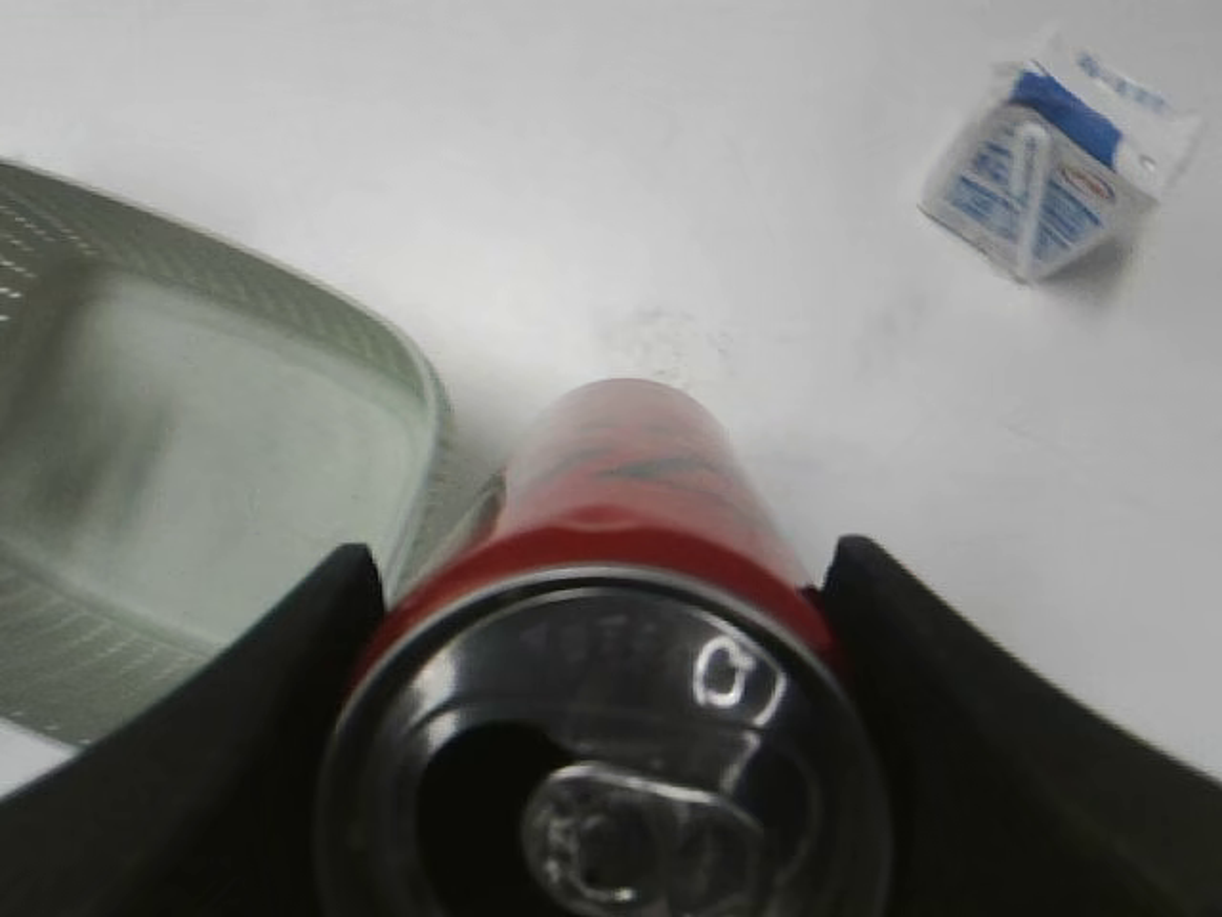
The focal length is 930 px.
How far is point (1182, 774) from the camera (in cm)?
7.1
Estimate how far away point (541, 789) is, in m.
0.088
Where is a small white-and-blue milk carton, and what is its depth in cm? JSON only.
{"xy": [1060, 155], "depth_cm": 32.6}
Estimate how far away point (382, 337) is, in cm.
34.7
